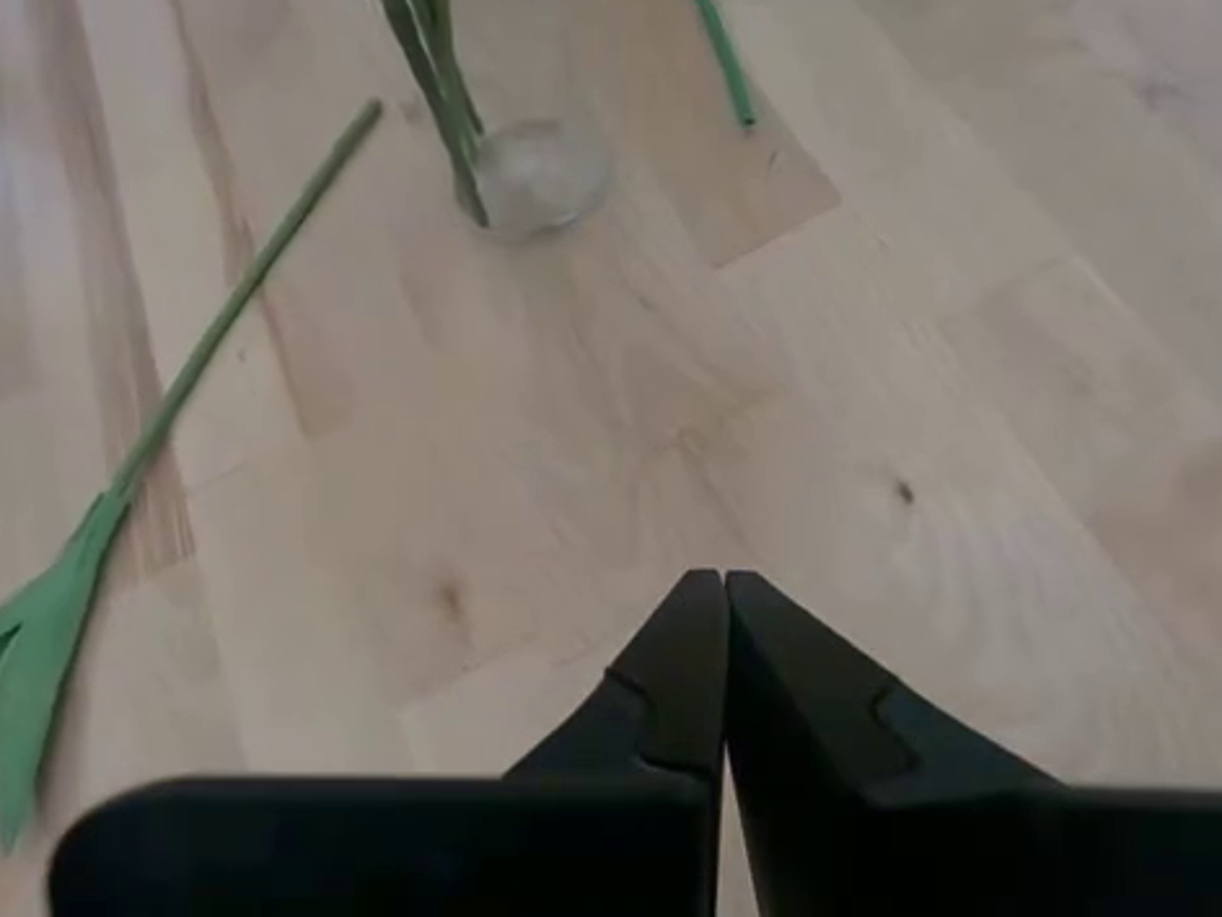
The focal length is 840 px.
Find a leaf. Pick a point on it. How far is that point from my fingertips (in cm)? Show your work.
Where the fingertips would meet: at (729, 600), depth ≈ 10.9 cm
Leaf: at (37, 659), depth ≈ 25.2 cm
Forward = object depth - fingertip depth = 25.2 - 10.9 = 14.3 cm
Right of the fingertips ≈ -19.6 cm
Down from the fingertips ≈ 4.3 cm
Distance = √(forward² + right² + down²) = √(14.3² + (-19.6)² + 4.3²) = 24.6 cm
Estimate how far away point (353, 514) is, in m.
0.262
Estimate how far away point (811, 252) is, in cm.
26.3
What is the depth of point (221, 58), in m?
0.356
